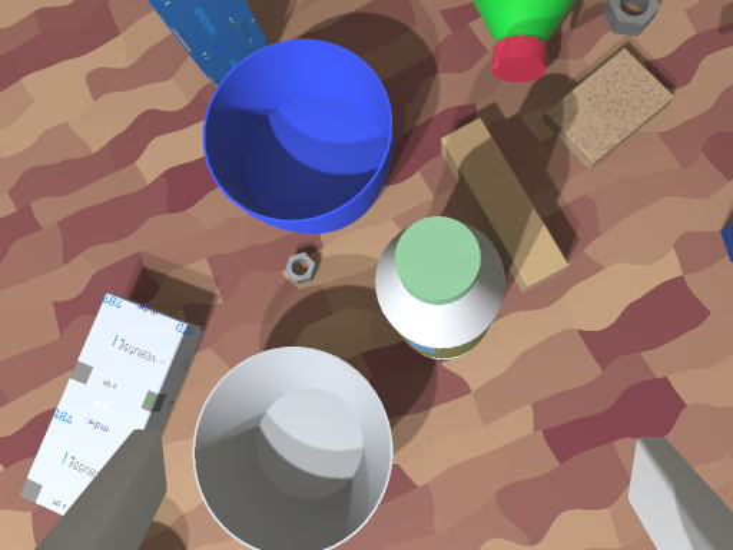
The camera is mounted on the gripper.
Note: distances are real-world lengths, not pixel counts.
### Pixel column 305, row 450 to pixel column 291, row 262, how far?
About 109 mm.

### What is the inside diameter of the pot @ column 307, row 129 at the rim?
About 101 mm.

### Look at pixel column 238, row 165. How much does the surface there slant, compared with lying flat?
About 79°.

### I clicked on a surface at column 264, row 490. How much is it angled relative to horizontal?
About 65°.

